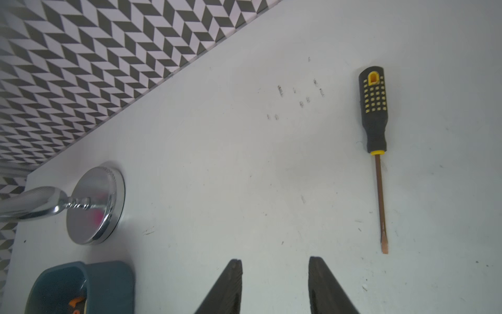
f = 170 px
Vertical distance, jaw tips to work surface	13.0 centimetres
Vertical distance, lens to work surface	22.9 centimetres
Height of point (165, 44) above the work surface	3.3 centimetres
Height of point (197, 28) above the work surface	2.3 centimetres
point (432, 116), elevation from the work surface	0.0 centimetres
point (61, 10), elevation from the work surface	14.2 centimetres
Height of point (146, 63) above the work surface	2.6 centimetres
